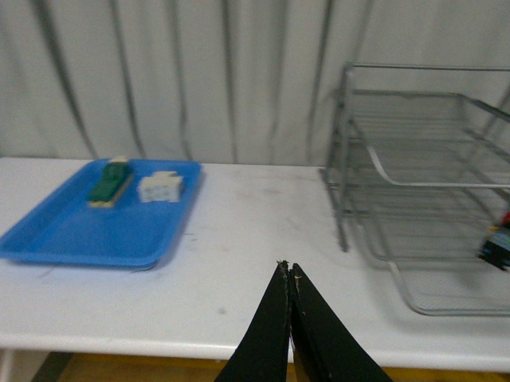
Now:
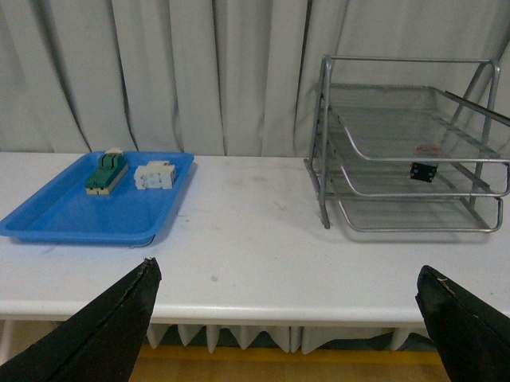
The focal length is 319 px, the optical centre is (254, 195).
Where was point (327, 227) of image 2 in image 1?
[345, 250]
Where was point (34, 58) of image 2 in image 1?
[35, 62]
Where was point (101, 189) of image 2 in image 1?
[104, 202]
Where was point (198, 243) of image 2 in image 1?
[205, 268]
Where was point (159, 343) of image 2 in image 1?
hidden
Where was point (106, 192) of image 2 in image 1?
[109, 206]
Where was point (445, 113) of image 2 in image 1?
[475, 124]
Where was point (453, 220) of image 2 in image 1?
hidden
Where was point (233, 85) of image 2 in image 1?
[245, 91]
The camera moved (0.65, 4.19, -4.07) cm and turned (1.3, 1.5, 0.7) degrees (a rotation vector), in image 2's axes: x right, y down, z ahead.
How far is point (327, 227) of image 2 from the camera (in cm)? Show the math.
Same point in image 1: (345, 250)
Lens distortion: small
With the camera's turn undone = (345, 250) rotated by (-1.3, -1.5, -0.7) degrees = (337, 256)
Disparity in y = 256 - 227 = 29 px
Pixels from centre = 256 - 195 = 61 px
Depth = (focal length × move down - pixels from centre × move ahead) / disparity = (319 × 4.19 - 61 × (-4.07)) / 29 = (1336.61 - (-248.27)) / 29 = 1584.88 / 29 = 54.7 cm
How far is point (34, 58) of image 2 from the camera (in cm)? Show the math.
Same point in image 1: (35, 62)
Lens distortion: small
With the camera's turn undone = (35, 62) rotated by (-1.3, -1.5, -0.7) degrees = (23, 71)
Disparity in y = 71 - 58 = 13 px
Pixels from centre = 71 - 195 = -124 px
Depth = (focal length × move down - pixels from centre × move ahead) / disparity = (319 × 4.19 - (-124) × (-4.07)) / 13 = (1336.61 - 504.68) / 13 = 831.93 / 13 = 64.0 cm
